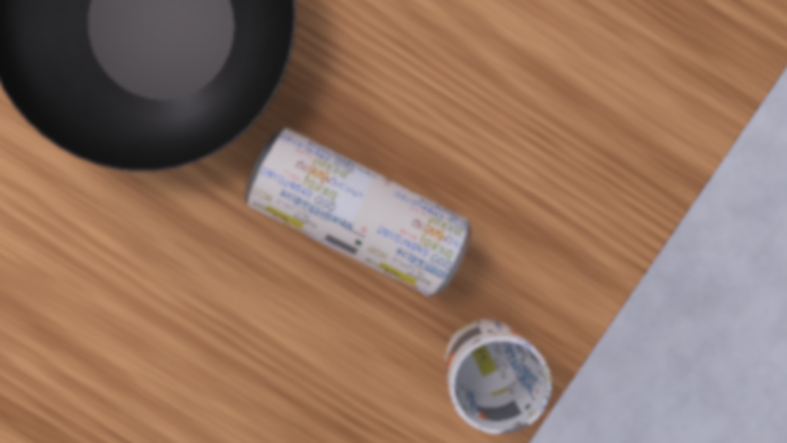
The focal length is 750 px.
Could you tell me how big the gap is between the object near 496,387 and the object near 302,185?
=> approx. 3.1cm
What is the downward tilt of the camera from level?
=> approx. 83 deg
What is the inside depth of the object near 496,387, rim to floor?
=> approx. 5.3cm
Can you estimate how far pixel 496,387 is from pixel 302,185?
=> approx. 19.0cm
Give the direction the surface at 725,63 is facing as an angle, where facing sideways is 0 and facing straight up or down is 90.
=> approx. 90 deg
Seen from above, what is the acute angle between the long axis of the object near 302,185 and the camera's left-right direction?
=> approx. 27 deg
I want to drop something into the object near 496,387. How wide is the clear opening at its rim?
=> approx. 5.4cm
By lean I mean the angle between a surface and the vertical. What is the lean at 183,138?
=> approx. 47 deg
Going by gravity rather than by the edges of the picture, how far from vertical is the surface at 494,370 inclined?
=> approx. 90 deg
